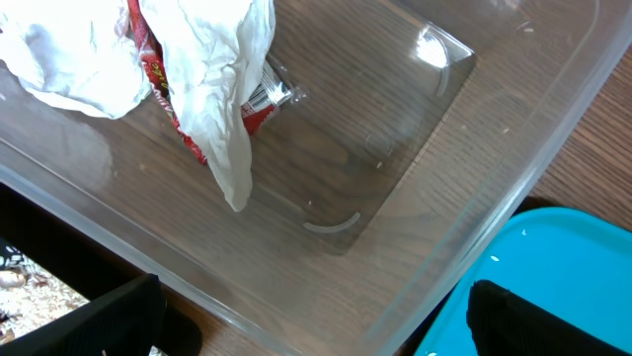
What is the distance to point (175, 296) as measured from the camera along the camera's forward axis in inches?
9.31

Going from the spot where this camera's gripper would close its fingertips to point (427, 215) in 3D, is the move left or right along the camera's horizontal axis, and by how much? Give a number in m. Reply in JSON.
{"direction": "right", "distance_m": 0.075}

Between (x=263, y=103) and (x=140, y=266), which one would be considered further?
(x=140, y=266)

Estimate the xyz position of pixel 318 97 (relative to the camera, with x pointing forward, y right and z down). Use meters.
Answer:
(0.209, 0.000, -0.053)

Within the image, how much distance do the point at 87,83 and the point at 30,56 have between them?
0.108 ft

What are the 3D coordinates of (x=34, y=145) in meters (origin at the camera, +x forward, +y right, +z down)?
(0.225, -0.202, -0.024)

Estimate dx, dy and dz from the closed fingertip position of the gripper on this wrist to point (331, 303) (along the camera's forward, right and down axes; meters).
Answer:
(0.135, 0.010, 0.055)

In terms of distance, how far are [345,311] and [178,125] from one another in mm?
167

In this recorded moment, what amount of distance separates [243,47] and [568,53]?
19.7cm

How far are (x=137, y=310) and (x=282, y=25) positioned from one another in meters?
0.180

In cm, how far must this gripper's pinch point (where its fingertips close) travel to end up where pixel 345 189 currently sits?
12.6

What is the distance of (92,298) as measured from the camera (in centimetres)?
19.5

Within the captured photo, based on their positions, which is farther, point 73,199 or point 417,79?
point 73,199

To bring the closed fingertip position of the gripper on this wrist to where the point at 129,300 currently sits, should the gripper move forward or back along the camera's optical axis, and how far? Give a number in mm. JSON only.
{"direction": "back", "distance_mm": 17}

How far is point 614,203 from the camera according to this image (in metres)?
0.208

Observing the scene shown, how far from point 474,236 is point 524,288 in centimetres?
5.1

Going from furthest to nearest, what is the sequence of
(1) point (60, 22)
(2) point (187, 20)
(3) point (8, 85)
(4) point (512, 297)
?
(3) point (8, 85) → (1) point (60, 22) → (2) point (187, 20) → (4) point (512, 297)

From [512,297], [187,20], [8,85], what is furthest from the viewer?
[8,85]

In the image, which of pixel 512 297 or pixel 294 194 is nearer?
pixel 512 297

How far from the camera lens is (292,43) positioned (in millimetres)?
204

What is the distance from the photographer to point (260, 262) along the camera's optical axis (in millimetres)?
229

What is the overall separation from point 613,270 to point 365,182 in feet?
0.583

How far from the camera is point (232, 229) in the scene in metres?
0.226

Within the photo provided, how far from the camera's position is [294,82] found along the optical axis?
8.19 inches

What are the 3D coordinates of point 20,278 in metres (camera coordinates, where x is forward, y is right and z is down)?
(0.232, -0.218, 0.072)

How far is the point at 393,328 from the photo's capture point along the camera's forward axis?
230 millimetres

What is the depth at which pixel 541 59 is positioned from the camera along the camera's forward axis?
198 mm
